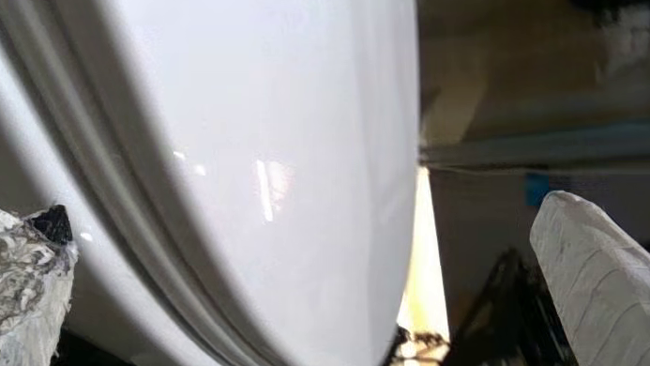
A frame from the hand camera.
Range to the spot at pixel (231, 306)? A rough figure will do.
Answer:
0.23 meters
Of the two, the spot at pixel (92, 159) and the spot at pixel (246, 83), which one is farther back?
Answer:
The spot at pixel (246, 83)
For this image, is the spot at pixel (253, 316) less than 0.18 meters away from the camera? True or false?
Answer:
False
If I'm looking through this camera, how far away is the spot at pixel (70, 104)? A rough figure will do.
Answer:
0.18 meters
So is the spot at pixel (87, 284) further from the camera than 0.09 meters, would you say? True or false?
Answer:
True
